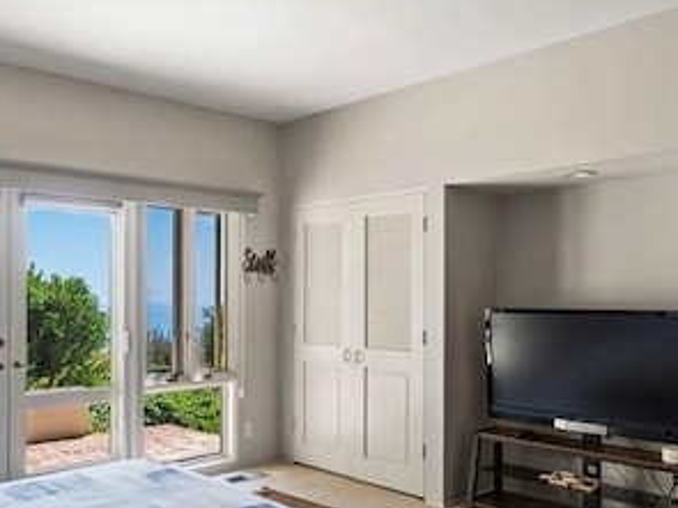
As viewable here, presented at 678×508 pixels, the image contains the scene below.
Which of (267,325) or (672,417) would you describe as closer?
(672,417)

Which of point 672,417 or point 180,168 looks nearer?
point 672,417

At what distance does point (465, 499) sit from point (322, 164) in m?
2.52

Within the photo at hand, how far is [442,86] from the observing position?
177 inches

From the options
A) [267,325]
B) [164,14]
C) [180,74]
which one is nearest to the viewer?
[164,14]

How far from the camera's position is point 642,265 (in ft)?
14.1

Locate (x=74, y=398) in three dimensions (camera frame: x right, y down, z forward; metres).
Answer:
(-1.67, 0.91, 3.93)

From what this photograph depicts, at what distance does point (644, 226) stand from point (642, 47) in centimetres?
105

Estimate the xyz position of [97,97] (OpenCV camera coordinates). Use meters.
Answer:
(-1.55, -0.99, 4.14)

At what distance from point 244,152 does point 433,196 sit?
1481 mm

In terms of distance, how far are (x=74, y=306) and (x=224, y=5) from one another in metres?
2.03

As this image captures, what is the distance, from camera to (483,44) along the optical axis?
158 inches

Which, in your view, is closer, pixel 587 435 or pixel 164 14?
pixel 164 14

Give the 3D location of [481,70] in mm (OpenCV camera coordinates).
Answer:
(785, -1068, 4349)

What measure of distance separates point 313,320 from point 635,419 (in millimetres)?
2185

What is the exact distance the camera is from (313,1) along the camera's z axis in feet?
10.7

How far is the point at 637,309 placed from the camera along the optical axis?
4.21 m

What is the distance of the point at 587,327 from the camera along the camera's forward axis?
162 inches

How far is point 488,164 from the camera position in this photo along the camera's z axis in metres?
4.28

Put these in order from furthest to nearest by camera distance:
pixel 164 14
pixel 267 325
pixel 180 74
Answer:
pixel 267 325 > pixel 180 74 > pixel 164 14

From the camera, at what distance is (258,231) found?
5.17m

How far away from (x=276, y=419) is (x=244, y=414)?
1.18 ft

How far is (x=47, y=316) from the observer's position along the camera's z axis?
3.86 m
